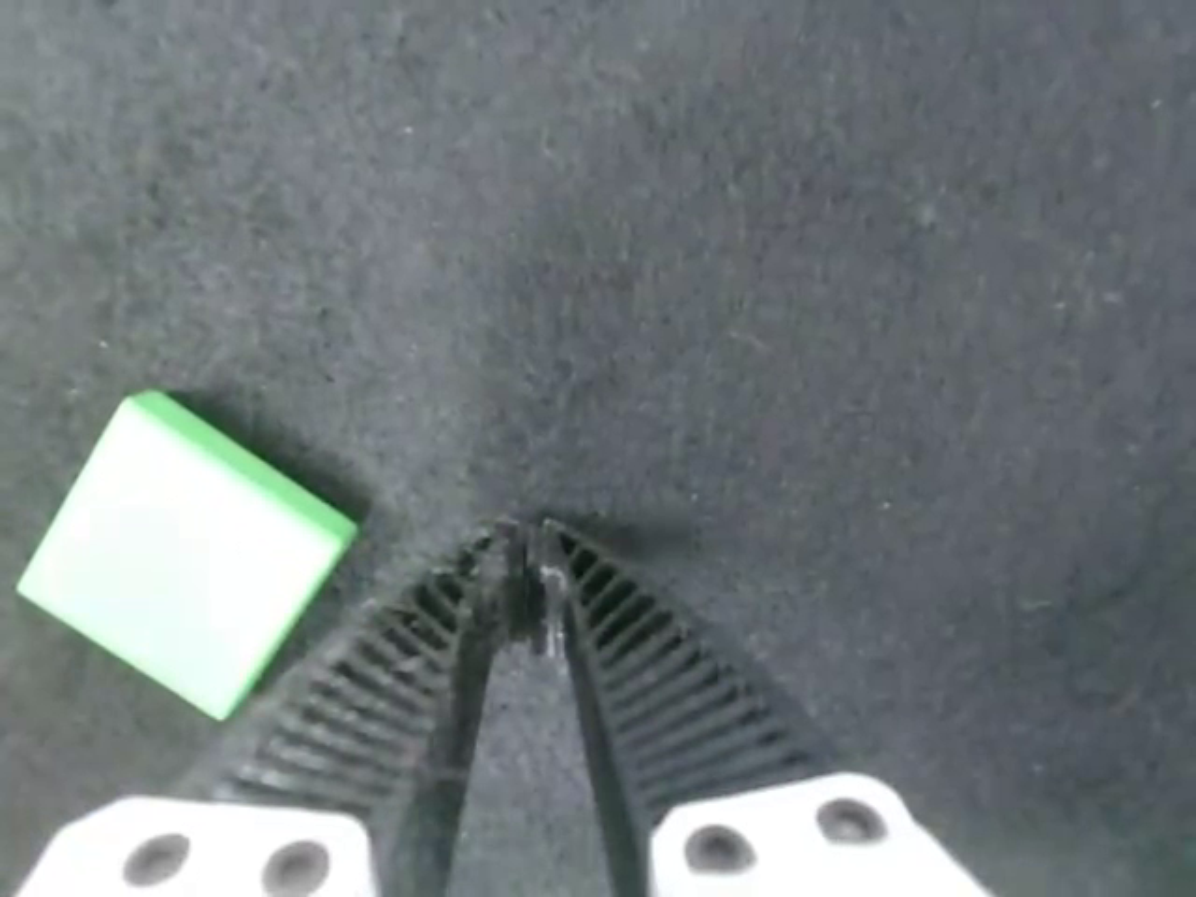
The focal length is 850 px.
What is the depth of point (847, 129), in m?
0.110
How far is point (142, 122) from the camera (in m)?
0.116
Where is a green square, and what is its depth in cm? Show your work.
Pixel: (187, 554)
Edge pixels: (74, 482), (292, 627)
Size in the image = √((292 − 74)² + (627 − 482)²) = 262 px
True size ≈ 3.6 cm
Distance from the camera = focal length × true size / size in the image = 850 × 3.6 / 262 = 11.7 cm
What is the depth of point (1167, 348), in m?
0.113
